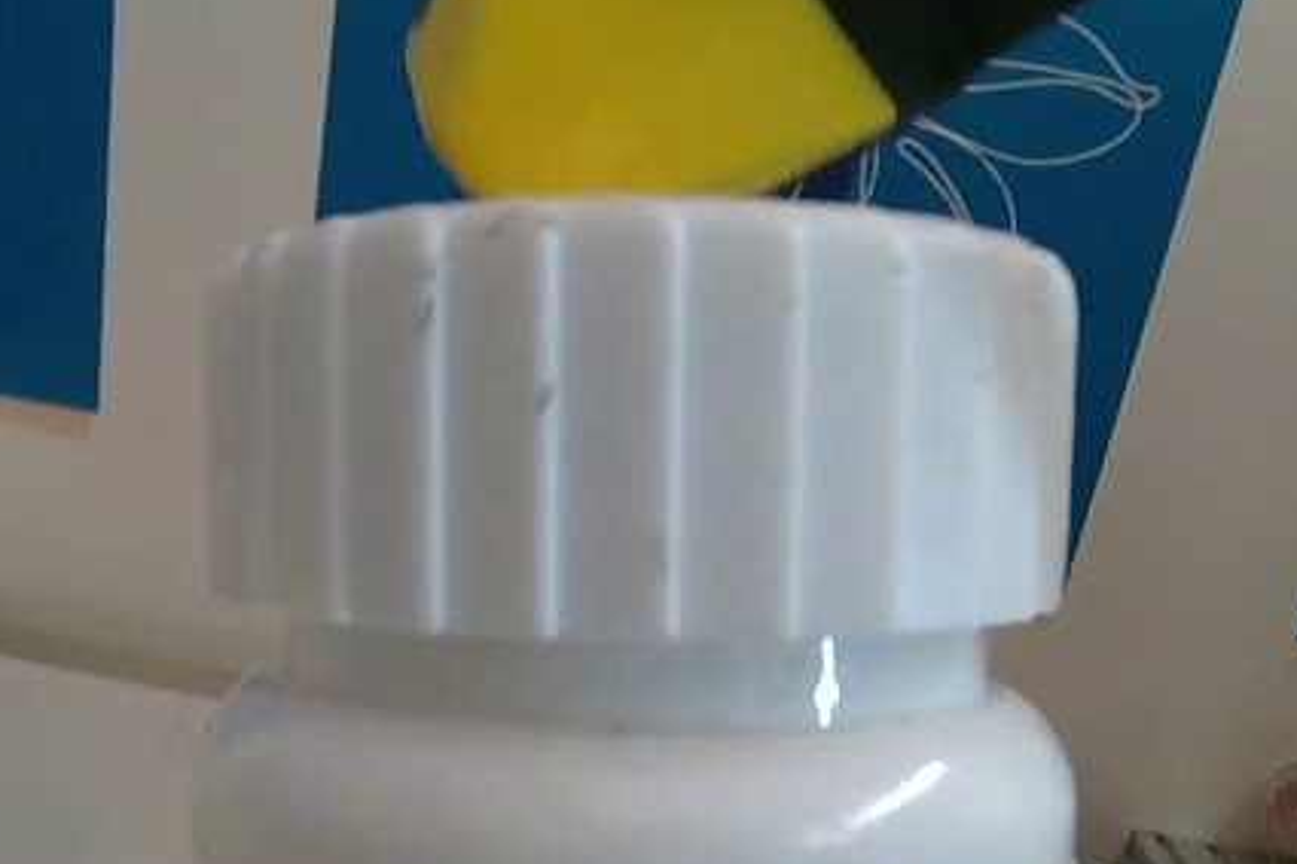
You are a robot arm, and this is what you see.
width of the ribbed white cap @ (578, 419) more than 3 cm? Answer in JSON.
=> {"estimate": false}
Hey, the place where the ribbed white cap @ (578, 419) is: how would the white bottle @ (633, 825) have to move to get there, in the camera's left/right, up/down and forward/back? Give it in cm. Count left and down and forward as positive. Answer in JSON.
=> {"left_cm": 0.2, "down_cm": -1.4, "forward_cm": -0.1}
